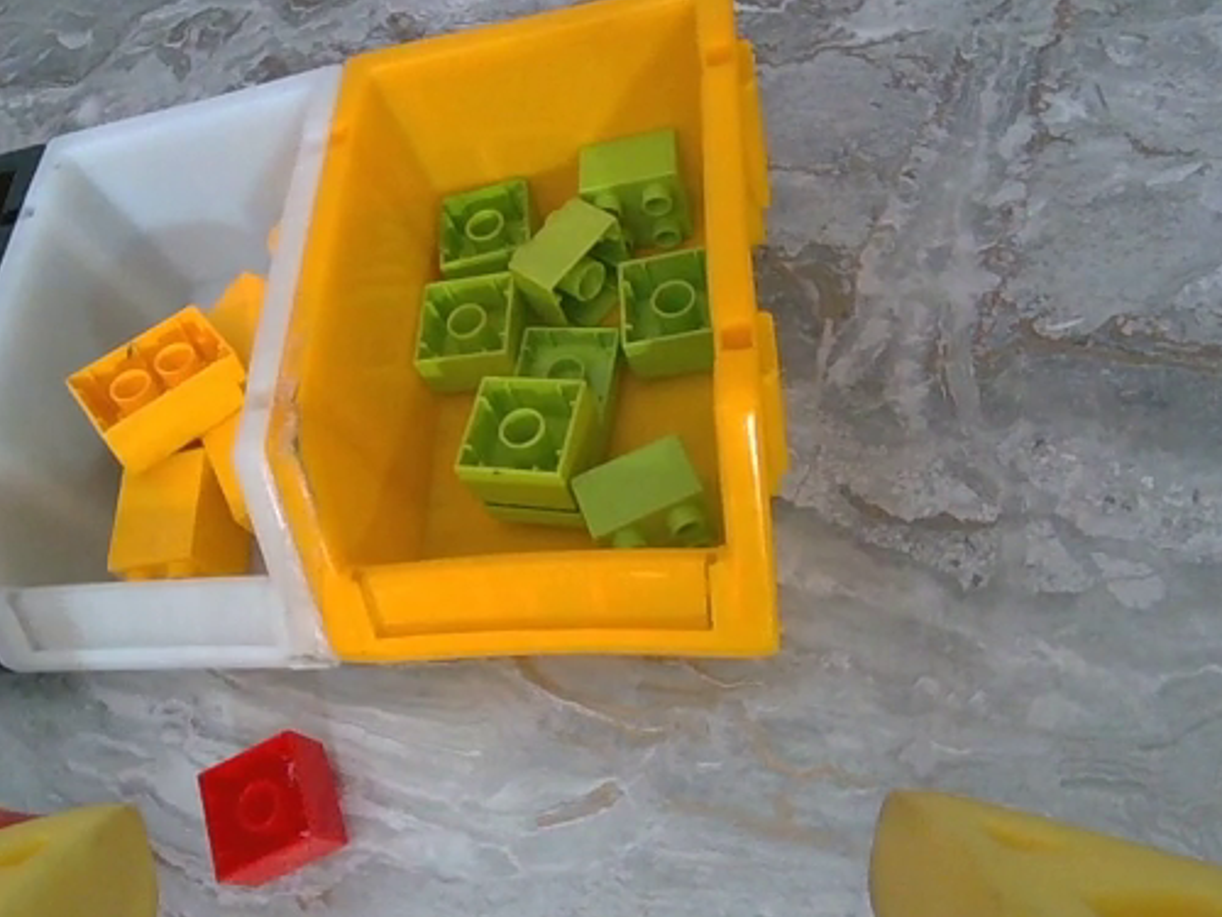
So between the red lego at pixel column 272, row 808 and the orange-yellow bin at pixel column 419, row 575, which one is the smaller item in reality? The red lego
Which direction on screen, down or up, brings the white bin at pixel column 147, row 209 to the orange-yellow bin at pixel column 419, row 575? Down
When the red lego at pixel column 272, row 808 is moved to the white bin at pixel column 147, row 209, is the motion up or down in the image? Up
